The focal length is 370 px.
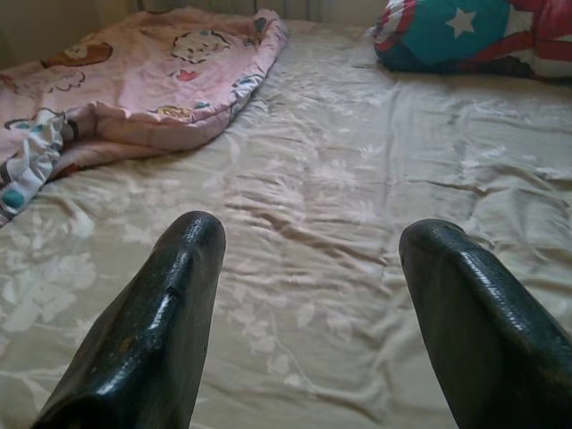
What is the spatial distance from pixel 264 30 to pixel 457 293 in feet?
3.818

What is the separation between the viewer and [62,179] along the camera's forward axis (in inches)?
23.93

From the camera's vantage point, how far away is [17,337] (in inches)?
15.49

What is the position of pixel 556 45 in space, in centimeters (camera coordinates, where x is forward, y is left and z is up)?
(85.1, -65.5, 40.8)

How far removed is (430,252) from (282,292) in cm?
37.8

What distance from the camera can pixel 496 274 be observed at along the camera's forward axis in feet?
0.221

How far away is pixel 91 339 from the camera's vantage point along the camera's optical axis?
0.060 m

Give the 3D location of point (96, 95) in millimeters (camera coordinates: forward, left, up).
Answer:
(818, 429, 273)

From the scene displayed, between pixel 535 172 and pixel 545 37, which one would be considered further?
pixel 545 37

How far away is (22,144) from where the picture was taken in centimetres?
57.3

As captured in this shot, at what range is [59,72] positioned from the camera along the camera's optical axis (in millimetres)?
902

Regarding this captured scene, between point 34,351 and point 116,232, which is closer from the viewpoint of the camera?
point 34,351

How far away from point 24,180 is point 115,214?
153mm

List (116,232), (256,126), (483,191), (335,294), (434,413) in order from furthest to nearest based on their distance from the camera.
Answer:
(256,126), (483,191), (116,232), (335,294), (434,413)

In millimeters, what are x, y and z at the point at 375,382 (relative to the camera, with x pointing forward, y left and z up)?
(367, -94, -173)

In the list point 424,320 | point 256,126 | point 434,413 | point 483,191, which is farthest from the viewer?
point 256,126

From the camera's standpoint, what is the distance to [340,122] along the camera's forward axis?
0.783 meters

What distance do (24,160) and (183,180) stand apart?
24.1 centimetres

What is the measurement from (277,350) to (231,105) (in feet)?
1.728

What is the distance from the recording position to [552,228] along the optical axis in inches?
21.25

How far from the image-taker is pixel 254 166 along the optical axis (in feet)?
2.164

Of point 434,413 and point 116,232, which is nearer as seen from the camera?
point 434,413

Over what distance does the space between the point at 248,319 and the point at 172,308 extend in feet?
1.233
